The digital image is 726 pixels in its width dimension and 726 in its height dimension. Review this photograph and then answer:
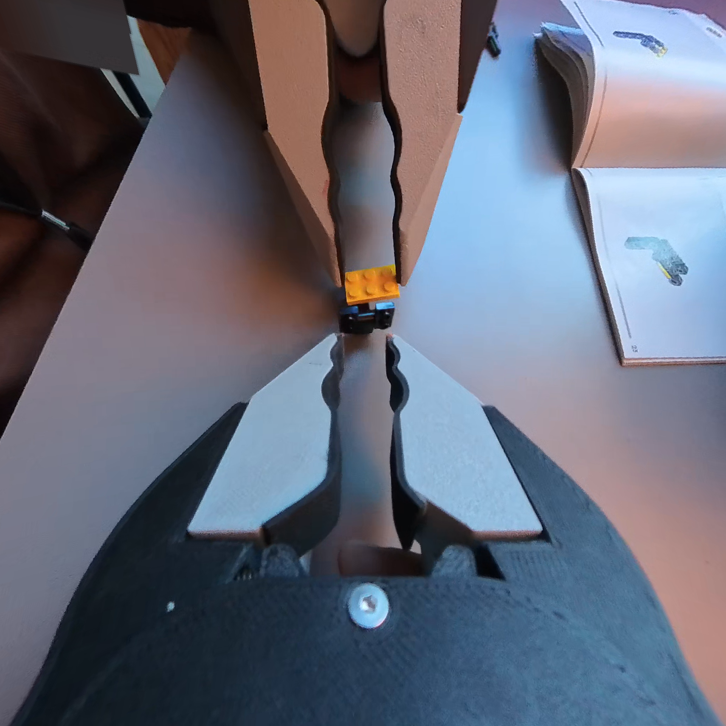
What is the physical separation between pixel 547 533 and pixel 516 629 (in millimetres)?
22

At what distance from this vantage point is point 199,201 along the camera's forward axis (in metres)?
0.19

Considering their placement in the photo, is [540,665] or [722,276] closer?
[540,665]

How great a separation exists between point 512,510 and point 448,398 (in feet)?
0.12

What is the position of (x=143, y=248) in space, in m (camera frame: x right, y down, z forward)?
(-0.111, -0.058, 0.176)

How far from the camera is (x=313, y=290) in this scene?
6.80 inches

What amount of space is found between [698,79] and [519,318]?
0.17 meters

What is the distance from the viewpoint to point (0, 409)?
0.647ft

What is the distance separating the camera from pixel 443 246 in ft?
0.60

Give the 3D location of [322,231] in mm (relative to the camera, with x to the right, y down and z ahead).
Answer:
(-17, -53, 141)

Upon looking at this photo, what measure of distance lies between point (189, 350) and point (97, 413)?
0.05m

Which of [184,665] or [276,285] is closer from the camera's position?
[184,665]

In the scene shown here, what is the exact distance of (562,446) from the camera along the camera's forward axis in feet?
0.50

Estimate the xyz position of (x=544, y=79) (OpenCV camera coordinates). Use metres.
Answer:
(0.118, -0.185, 0.226)

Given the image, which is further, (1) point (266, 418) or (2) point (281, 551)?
(1) point (266, 418)

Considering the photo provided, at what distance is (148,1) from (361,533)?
0.34 m

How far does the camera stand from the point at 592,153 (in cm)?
19.7

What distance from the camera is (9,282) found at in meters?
0.20

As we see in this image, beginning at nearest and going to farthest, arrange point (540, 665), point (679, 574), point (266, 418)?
point (540, 665), point (266, 418), point (679, 574)

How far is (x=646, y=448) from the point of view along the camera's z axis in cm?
15.4

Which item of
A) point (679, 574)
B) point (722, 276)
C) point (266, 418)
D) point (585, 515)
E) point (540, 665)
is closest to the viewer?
point (540, 665)

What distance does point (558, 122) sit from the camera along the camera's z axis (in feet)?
0.70

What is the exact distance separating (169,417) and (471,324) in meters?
0.15
